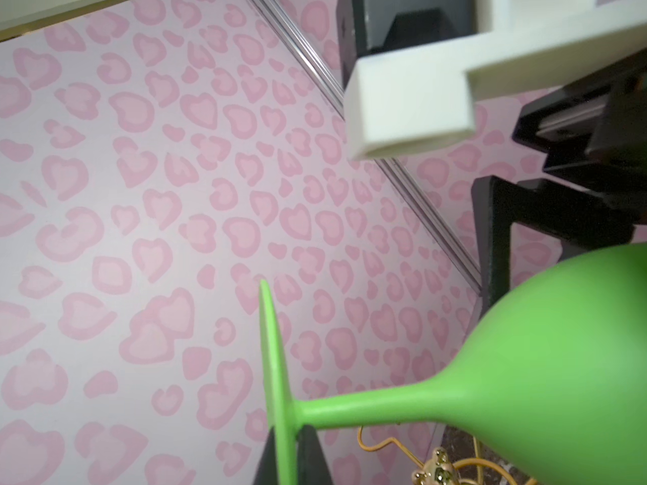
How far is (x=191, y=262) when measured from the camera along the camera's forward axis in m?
0.520

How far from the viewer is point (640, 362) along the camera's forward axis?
0.081 meters

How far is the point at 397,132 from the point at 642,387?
0.073 meters

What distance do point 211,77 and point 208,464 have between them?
2.037ft

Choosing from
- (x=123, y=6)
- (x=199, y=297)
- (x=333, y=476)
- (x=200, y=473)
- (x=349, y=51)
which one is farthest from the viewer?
(x=123, y=6)

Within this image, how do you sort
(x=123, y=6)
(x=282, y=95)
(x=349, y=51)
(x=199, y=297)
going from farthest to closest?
(x=282, y=95) → (x=123, y=6) → (x=199, y=297) → (x=349, y=51)

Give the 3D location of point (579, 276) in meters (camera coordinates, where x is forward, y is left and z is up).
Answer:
(0.097, -0.067, -0.009)

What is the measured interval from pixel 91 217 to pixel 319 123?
499 millimetres

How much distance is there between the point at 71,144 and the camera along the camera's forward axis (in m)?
0.469

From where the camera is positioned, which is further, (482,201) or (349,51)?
(482,201)

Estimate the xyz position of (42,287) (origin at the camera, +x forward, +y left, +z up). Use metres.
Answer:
(0.398, 0.361, -0.054)

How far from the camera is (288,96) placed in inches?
29.35

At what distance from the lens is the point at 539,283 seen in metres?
0.103

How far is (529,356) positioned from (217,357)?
1.574 ft

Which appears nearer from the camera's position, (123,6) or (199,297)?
(199,297)

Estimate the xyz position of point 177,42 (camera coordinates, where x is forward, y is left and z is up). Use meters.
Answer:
(0.626, 0.280, 0.355)

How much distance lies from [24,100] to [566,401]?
2.132ft

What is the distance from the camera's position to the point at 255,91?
2.290 ft

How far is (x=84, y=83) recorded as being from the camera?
50.7 cm

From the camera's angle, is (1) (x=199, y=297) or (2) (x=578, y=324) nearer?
(2) (x=578, y=324)

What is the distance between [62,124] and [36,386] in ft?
1.128

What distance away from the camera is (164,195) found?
1.733ft

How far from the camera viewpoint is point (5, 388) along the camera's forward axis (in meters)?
0.350
